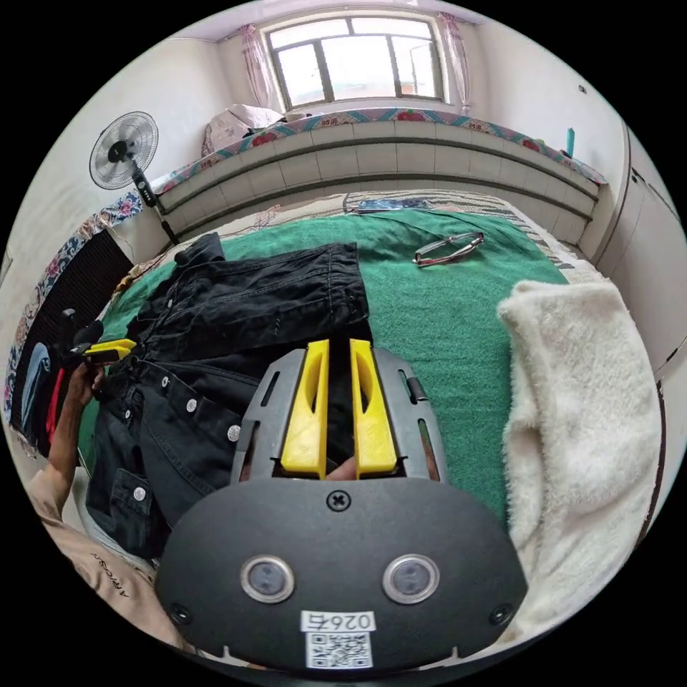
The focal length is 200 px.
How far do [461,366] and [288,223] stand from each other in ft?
1.655

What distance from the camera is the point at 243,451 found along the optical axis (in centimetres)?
6.0

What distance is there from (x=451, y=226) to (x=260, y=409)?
1.509 feet

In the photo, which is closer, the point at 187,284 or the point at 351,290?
the point at 351,290

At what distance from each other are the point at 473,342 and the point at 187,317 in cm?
46.4

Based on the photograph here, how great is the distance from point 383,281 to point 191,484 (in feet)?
1.248

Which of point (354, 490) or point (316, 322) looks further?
point (316, 322)

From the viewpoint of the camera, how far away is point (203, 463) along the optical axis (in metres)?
0.176

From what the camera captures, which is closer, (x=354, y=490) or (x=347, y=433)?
(x=354, y=490)

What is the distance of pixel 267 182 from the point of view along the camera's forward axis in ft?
3.196

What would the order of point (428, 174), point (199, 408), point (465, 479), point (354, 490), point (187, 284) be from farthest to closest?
point (428, 174) > point (187, 284) > point (199, 408) > point (465, 479) > point (354, 490)

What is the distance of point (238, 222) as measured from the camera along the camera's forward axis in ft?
2.018

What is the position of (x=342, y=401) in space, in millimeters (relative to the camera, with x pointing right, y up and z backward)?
(-3, -58, -203)

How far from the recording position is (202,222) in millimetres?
1135

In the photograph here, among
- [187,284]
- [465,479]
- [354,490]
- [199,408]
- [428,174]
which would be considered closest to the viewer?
[354,490]

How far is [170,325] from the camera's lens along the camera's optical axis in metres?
0.318

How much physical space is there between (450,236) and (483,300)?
166mm

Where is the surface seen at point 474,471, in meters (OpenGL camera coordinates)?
(0.127, -0.123, -0.148)

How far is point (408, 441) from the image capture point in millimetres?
64

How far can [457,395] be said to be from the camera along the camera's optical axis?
0.191 m

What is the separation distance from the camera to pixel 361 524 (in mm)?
38

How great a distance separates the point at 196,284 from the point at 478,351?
0.507 m

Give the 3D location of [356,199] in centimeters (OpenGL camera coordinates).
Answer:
(3.3, 44.1, -51.2)
